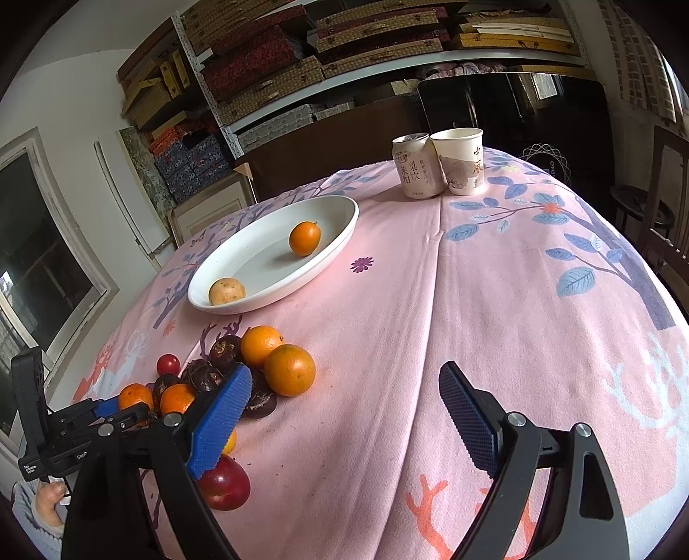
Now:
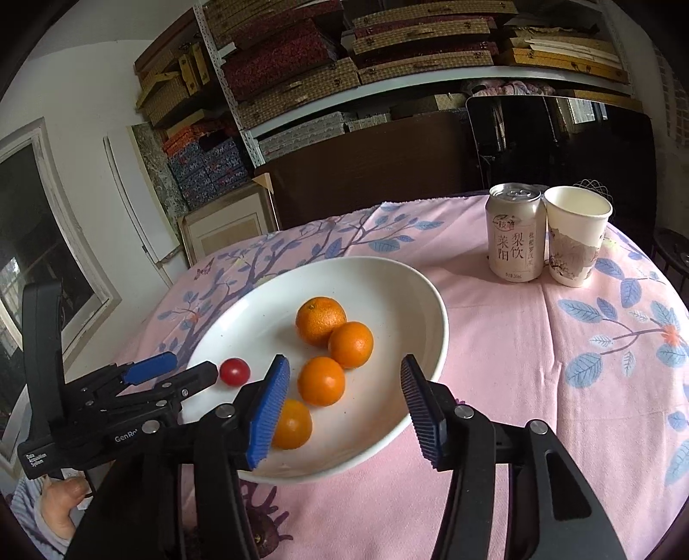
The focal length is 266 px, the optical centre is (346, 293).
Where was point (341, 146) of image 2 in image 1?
[310, 134]
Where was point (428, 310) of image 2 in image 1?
[349, 213]
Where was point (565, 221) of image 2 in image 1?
[442, 146]
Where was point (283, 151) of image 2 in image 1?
[259, 143]
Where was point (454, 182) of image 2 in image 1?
hidden
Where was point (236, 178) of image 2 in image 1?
[219, 171]
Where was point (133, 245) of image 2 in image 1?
[127, 239]
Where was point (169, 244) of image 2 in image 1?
[160, 236]
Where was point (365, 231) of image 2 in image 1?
[321, 189]
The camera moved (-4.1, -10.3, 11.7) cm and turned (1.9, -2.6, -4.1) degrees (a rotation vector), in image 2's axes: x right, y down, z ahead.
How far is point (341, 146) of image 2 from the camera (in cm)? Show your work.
Same point in image 1: (310, 134)
Lens distortion: too large to triangulate
Estimated depth ≈ 93.2 cm
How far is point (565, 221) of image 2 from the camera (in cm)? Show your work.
Same point in image 1: (442, 146)
Lens distortion: too large to triangulate
Estimated depth ≈ 16.3 cm
